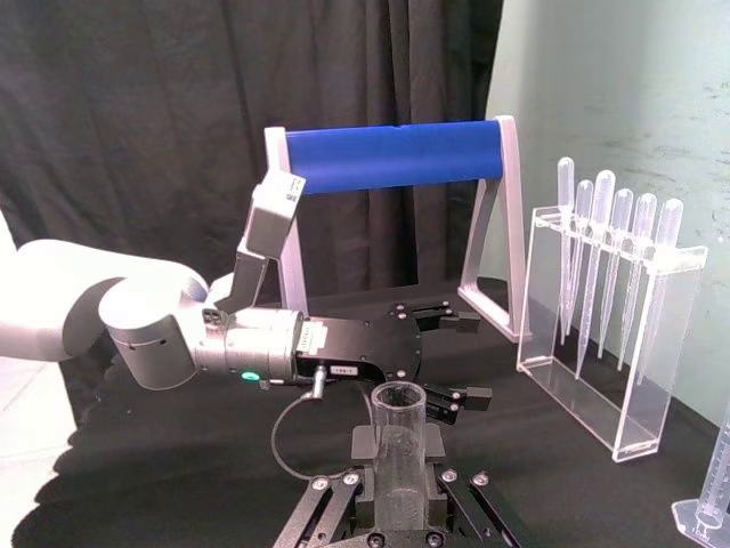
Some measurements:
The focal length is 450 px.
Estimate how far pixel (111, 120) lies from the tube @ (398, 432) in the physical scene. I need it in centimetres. 114.8
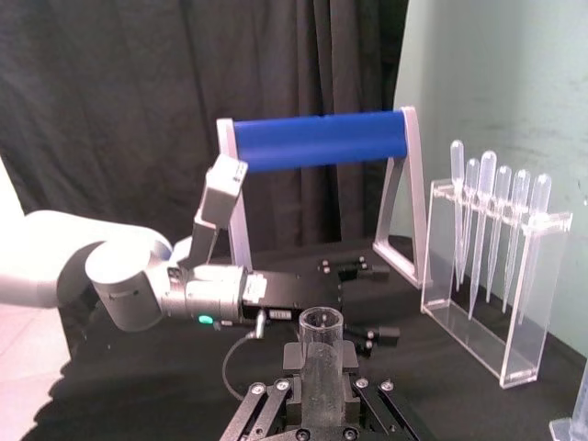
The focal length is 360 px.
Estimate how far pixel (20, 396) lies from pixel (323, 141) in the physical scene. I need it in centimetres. 156.5
